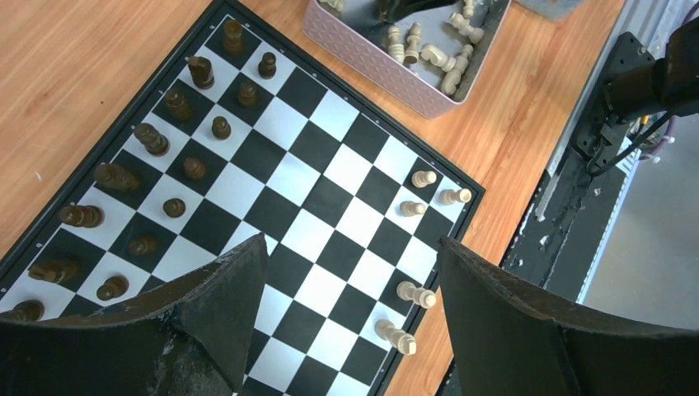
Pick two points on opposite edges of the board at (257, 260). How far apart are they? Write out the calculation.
Actual size ≈ 31.4 cm
Edges: (99, 141), (396, 365)
Size in the image = √((396 - 99)² + (365 - 141)²) = 372 px
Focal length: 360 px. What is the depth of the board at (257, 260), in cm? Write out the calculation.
Distance = focal length · actual size / size in the image = 360 · 31.4 / 372 = 30.4 cm
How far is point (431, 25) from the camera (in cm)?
39.2
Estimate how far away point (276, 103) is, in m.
0.314
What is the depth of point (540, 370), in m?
0.069
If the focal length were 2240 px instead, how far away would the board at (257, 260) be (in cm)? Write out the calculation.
Distance = focal length · actual size / size in the image = 2240 · 31.4 / 372 = 189.1 cm
